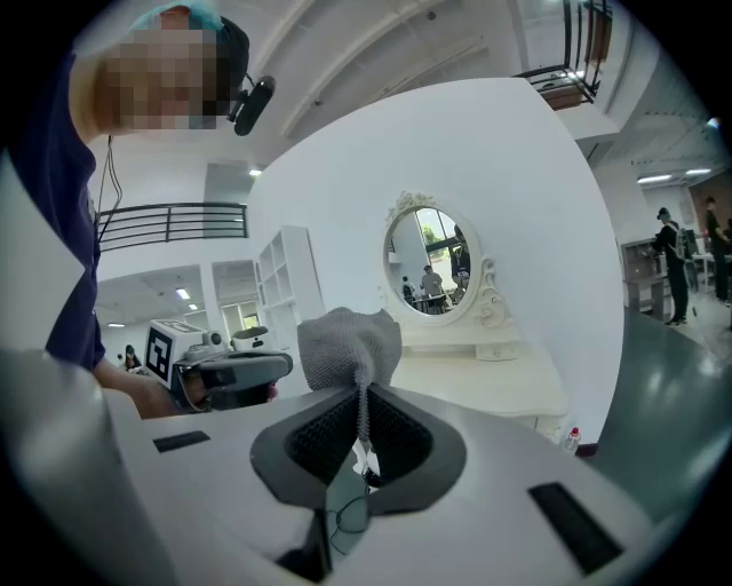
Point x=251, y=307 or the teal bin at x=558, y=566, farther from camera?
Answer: I don't see a teal bin.
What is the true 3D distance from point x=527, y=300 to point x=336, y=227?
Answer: About 1170 mm.
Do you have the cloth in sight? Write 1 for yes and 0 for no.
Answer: 1
